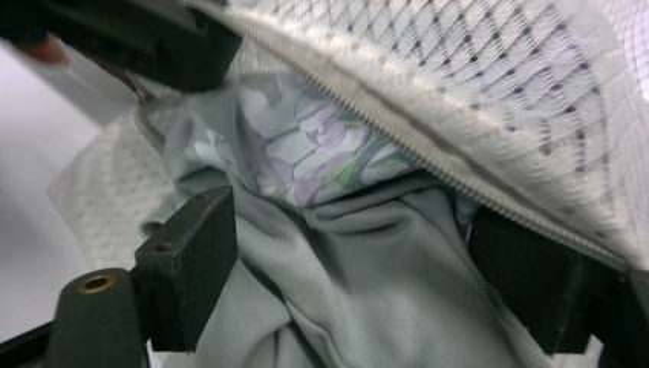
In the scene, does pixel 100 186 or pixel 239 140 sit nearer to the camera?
pixel 239 140

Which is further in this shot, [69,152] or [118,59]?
[69,152]

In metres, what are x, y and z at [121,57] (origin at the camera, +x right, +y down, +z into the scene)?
(-0.050, -0.031, 0.081)

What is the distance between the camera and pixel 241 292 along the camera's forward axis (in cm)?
10.2

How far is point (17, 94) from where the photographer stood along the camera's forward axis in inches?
8.20

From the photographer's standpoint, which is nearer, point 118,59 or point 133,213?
point 118,59

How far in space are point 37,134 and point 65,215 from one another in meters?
0.07

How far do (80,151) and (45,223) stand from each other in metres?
0.04

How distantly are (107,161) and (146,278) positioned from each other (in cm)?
13.3

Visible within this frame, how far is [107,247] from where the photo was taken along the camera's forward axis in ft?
0.47

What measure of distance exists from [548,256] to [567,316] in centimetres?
1.2

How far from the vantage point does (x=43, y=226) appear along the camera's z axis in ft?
0.52

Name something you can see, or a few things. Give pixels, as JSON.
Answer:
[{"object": "grey garment", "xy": [360, 269]}]

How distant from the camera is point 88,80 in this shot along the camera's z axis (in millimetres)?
218

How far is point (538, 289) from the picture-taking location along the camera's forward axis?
2.99 inches

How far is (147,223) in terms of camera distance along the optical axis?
0.436ft

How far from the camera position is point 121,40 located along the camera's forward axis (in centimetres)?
7.8

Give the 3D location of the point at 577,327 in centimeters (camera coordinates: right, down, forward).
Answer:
(5.3, 3.0, 6.9)
